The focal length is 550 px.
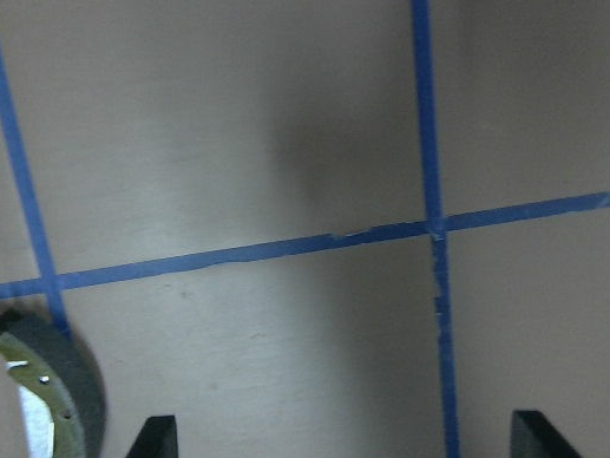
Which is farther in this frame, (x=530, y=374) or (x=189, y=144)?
(x=530, y=374)

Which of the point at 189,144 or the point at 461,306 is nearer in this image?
the point at 189,144

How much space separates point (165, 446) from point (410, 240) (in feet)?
0.782

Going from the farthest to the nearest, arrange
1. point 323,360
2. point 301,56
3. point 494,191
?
point 323,360 → point 494,191 → point 301,56

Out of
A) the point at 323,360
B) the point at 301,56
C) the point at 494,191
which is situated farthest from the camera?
the point at 323,360

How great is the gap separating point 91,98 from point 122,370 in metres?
0.175

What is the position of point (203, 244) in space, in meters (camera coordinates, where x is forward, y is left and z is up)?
(0.341, 0.063, -0.010)

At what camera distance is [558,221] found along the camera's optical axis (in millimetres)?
341

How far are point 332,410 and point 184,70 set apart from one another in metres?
0.239

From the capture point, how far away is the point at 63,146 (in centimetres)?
32.2

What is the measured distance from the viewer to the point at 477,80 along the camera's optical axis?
31.5 cm

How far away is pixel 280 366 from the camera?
1.200 ft

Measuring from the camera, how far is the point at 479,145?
1.071ft

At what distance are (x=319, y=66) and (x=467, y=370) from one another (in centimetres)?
22.0

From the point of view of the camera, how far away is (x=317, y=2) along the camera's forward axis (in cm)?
30.1

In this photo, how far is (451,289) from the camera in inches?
13.90

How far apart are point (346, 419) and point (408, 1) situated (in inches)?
10.55

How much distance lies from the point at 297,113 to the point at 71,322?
0.196 m

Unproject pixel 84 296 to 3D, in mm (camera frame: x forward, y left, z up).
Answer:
(349, 140, -43)

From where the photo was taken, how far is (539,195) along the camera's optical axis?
33.6 cm

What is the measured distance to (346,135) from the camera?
0.323 metres

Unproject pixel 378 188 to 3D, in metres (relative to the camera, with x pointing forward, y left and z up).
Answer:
(0.333, -0.044, 0.025)

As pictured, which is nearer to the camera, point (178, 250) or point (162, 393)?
point (178, 250)
